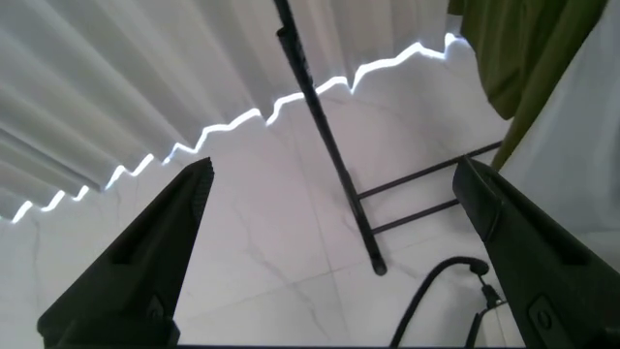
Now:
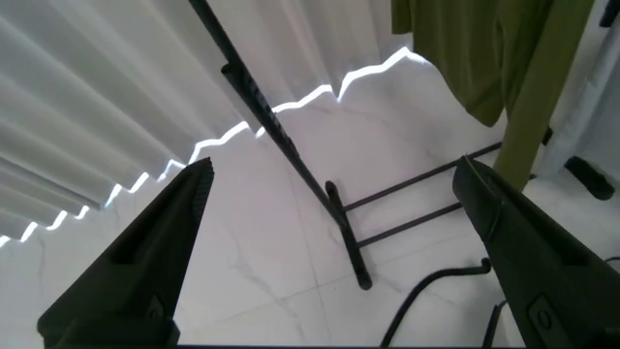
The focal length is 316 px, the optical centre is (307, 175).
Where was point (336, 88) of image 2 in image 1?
[350, 80]
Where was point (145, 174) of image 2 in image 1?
[150, 156]
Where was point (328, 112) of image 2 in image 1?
[341, 103]
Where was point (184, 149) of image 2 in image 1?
[191, 133]
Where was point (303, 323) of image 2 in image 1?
[317, 307]
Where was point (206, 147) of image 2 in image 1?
[214, 132]
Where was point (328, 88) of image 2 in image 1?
[341, 80]
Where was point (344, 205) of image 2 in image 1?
[358, 192]
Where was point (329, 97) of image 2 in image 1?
[342, 88]
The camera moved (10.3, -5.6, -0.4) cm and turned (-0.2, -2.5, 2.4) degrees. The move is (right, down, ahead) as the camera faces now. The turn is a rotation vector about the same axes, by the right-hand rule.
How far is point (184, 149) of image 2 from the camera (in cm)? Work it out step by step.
Same point in image 1: (191, 133)
Lens distortion: small
With the camera's turn undone = (191, 133) rotated by (0.2, 2.5, -2.4) degrees = (205, 137)
Parallax in x = 205 − 184 = 21 px
Pixels from centre = 205 − 307 = -102 px
Depth = (focal length × move right − pixels from centre × move ahead) ÷ parallax = (316 × 10.3 − (-102) × (-0.4)) ÷ 21 = (3254.8 − 40.8) ÷ 21 = 3214 ÷ 21 = 153.0 cm
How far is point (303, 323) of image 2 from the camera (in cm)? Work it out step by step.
Same point in image 1: (317, 307)
Lens distortion: small
With the camera's turn undone = (317, 307) rotated by (0.2, 2.5, -2.4) degrees = (336, 305)
Parallax in x = 336 − 303 = 33 px
Pixels from centre = 336 − 307 = 29 px
Depth = (focal length × move right − pixels from centre × move ahead) ÷ parallax = (316 × 10.3 − 29 × (-0.4)) ÷ 33 = (3254.8 − (-11.6)) ÷ 33 = 3266.4 ÷ 33 = 99.0 cm
